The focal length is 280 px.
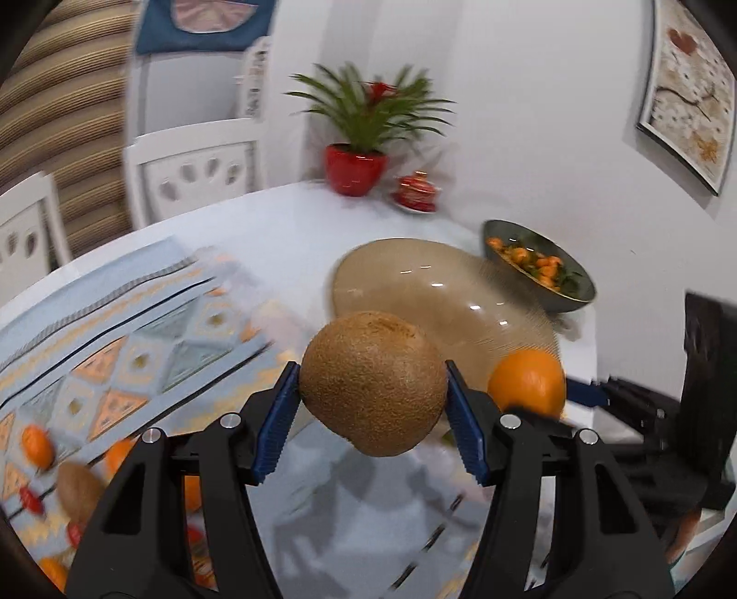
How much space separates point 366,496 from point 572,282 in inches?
20.08

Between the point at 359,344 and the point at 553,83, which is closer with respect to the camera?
the point at 359,344

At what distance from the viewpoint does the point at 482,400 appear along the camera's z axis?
0.279 feet

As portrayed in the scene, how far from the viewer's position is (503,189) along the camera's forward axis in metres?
0.574

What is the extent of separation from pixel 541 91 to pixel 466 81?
6.99 inches

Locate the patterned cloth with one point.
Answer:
(115, 350)

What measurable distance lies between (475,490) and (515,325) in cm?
22.1

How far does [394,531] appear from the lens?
0.157 meters

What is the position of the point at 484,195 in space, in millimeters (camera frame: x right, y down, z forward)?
(278, -239, 610)

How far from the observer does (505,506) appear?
0.043 metres

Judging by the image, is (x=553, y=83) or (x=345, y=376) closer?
(x=345, y=376)

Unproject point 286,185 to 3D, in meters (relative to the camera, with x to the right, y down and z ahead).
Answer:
(-0.206, -0.277, 0.660)

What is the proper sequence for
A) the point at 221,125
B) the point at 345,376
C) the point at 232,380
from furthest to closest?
the point at 221,125 → the point at 232,380 → the point at 345,376

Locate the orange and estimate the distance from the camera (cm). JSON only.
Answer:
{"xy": [527, 383], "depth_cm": 13.9}

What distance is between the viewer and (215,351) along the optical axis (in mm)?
248

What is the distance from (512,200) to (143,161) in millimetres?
825

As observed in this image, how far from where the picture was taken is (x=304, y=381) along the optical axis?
0.102m

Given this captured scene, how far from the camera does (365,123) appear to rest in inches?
21.50

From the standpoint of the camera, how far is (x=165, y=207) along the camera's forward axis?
0.491 meters

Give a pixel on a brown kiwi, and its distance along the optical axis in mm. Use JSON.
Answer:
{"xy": [374, 381], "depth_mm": 88}
